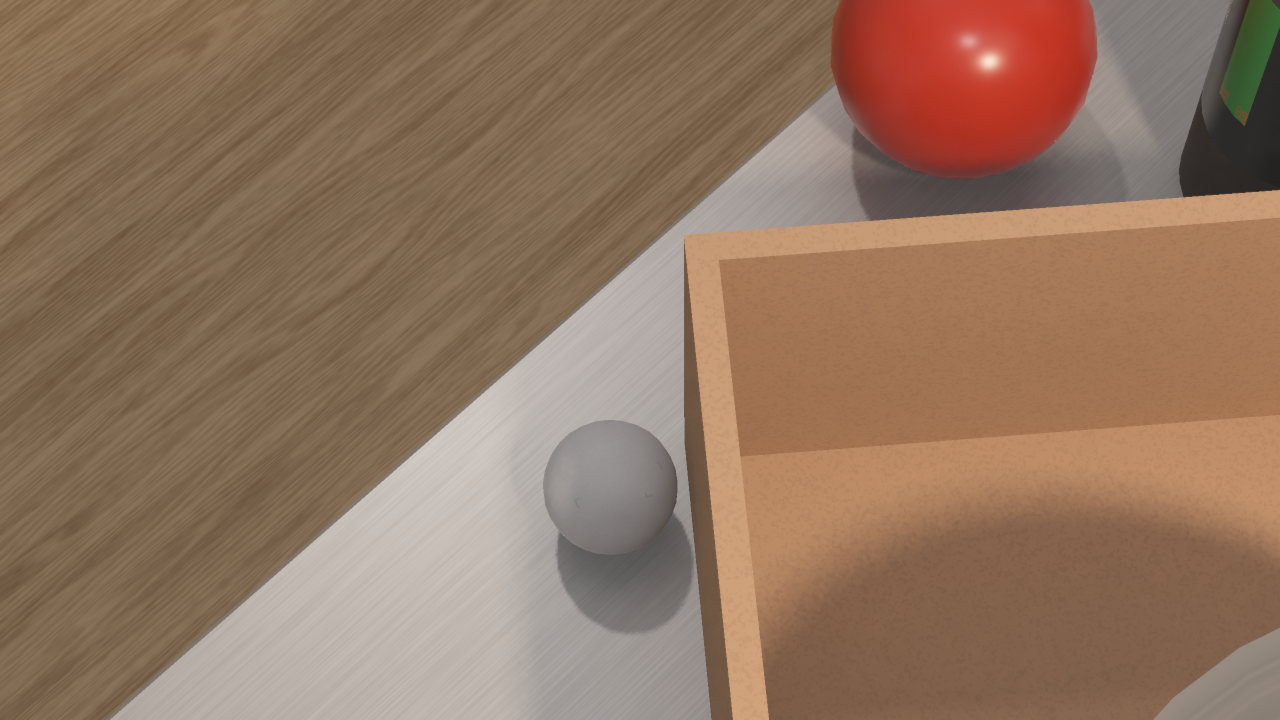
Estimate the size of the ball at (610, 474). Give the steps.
Physical span ≈ 3.9 cm
Edges: (610, 420), (610, 554)
Span in pixels = 554 - 420 = 134 px
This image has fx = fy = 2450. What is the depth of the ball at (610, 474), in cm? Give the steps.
Depth = focal length * physical span / span in pixels = 2450 * 3.9 / 134 = 71.3 cm
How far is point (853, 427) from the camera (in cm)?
73.4
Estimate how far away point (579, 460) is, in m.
0.707
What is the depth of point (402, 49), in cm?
193.8
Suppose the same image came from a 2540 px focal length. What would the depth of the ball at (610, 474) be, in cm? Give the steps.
Depth = focal length * physical span / span in pixels = 2540 * 3.9 / 134 = 73.9 cm
